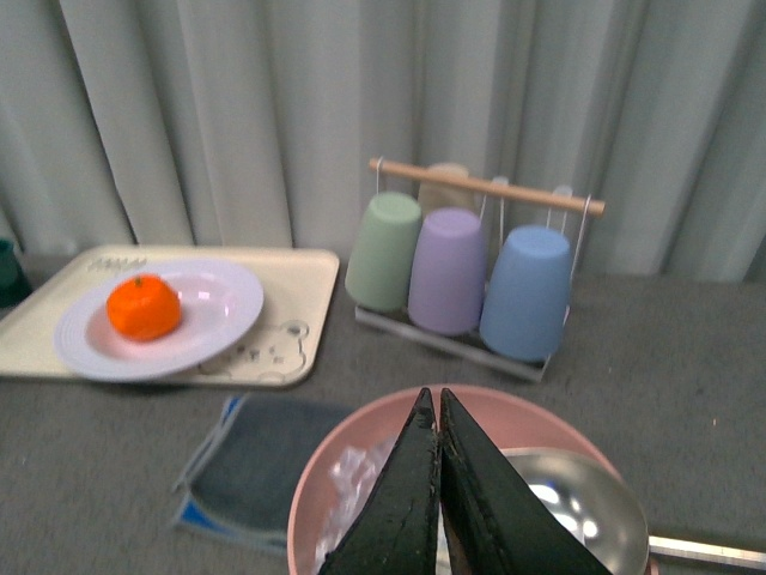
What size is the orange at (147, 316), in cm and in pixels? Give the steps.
True span ≈ 7.1 cm
Edges: (128, 281), (159, 337)
Span in the image = √((159 - 128)² + (337 - 281)²) = 64 px
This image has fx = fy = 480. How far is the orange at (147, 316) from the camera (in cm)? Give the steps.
Distance = focal length × true span / span in the image = 480 × 7.1 / 64 = 53.2 cm
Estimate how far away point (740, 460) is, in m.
0.415
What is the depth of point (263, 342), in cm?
54.9
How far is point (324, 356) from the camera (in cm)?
53.4
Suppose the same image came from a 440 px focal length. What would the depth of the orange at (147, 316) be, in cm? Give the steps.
Distance = focal length × true span / span in the image = 440 × 7.1 / 64 = 48.8 cm
